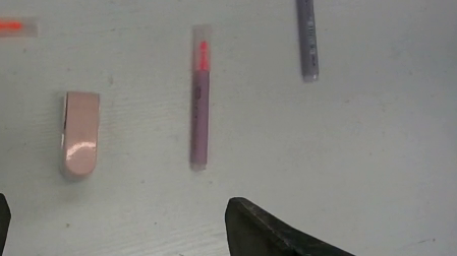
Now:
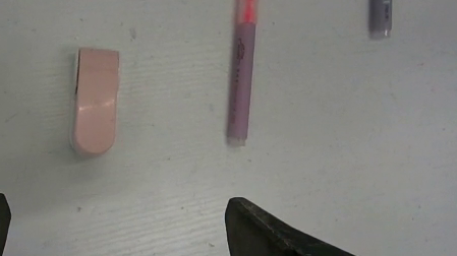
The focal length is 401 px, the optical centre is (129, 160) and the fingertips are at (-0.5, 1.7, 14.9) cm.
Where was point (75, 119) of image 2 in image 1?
[64, 148]
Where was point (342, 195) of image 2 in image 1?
[291, 211]
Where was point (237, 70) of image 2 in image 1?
[196, 108]
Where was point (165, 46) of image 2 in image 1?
[137, 89]
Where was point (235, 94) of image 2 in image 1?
[195, 127]
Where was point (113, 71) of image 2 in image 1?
[95, 110]
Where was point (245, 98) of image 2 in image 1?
[204, 130]
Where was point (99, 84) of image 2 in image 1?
[83, 120]
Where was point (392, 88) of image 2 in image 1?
[325, 121]
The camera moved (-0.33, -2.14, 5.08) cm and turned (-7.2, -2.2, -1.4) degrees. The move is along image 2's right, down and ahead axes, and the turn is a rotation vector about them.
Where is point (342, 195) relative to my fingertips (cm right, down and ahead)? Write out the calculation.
Same point in image 1: (291, 211)
Lens distortion: small
With the camera's turn undone = (291, 211) rotated by (7.2, 2.2, 1.4) degrees = (307, 165)
Disparity in x = 307 - 342 = -35 px
Pixels from centre = 307 - 129 = 178 px
Depth = (focal length * move right - pixels from centre * move ahead) / disparity = (401 * (-0.33) - 178 * 5.08) / (-35) = (-132.33 - 904.24) / (-35) = -1036.57 / (-35) = 29.6 cm
Right of the camera = (x - centre x) * depth / focal length = (342 - 129) * 29.6 / 401 = 15.7 cm
Down from the camera = (y - centre y) * depth / focal length = (195 - 160) * 29.6 / 401 = 2.6 cm
From the fingertips = (right, down, depth) - fingertips = (15.7, 2.6, 29.6) - (-0.5, 1.7, 14.9) = (16.2, 0.9, 14.7) cm
If I closed now, would that point be between the fingertips? no
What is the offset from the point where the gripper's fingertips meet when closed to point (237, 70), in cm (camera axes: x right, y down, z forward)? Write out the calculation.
Same point in image 1: (196, 108)
Lens distortion: small
With the camera's turn undone = (196, 108) rotated by (7.2, 2.2, 1.4) degrees = (216, 57)
Disparity in x = 216 - 237 = -21 px
Pixels from centre = 216 - 129 = 87 px
Depth = (focal length * move right - pixels from centre * move ahead) / disparity = (401 * (-0.33) - 87 * 5.08) / (-21) = (-132.33 - 441.96) / (-21) = -574.29 / (-21) = 27.3 cm
Right of the camera = (x - centre x) * depth / focal length = (237 - 129) * 27.3 / 401 = 7.4 cm
Down from the camera = (y - centre y) * depth / focal length = (70 - 160) * 27.3 / 401 = -6.1 cm
From the fingertips = (right, down, depth) - fingertips = (7.4, -6.1, 27.3) - (-0.5, 1.7, 14.9) = (7.9, -7.8, 12.4) cm
If I closed now, would that point be between the fingertips? no
